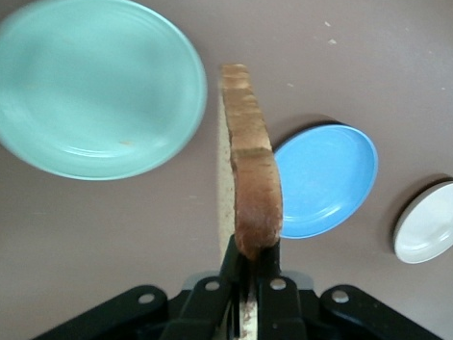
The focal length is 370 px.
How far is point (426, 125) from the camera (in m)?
0.621
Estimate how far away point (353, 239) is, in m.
0.687
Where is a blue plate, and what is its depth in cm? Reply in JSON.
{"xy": [327, 178], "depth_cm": 57.5}
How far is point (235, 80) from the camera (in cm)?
19.7
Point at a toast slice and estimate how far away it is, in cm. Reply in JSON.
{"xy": [251, 169], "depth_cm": 13.7}
